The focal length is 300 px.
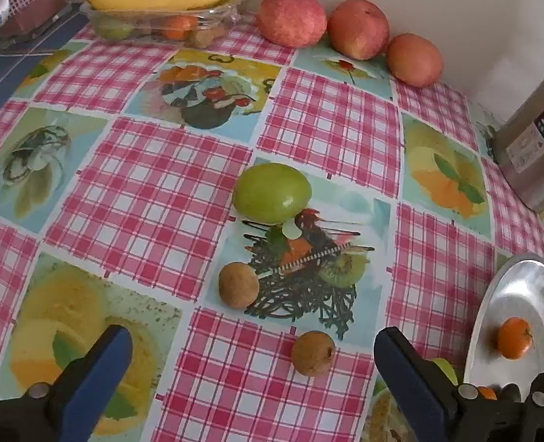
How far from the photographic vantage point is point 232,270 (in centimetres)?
16.3

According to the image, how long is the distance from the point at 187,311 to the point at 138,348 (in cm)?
3.9

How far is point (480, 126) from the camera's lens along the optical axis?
0.323 metres

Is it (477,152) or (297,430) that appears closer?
(297,430)

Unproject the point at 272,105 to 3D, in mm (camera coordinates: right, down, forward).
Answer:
(1, -103, 251)

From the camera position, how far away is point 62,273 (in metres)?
0.161

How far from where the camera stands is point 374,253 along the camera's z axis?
207mm

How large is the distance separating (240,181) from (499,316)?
252 millimetres

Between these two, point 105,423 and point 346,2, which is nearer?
point 105,423

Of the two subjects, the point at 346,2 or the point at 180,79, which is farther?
the point at 346,2

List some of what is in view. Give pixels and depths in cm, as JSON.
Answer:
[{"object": "small brown fruit", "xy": [313, 353], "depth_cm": 14.9}, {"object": "green apple", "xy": [272, 192], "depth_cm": 17.8}]

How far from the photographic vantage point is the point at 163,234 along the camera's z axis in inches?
7.34

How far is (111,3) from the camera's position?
21.7 cm

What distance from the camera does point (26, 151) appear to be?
0.194 metres

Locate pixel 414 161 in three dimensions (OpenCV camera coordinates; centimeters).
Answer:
(13.4, -5.7, 25.3)

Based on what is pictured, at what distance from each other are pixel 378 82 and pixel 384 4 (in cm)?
12.1

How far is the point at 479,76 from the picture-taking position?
321 mm

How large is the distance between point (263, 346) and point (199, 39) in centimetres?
29.6
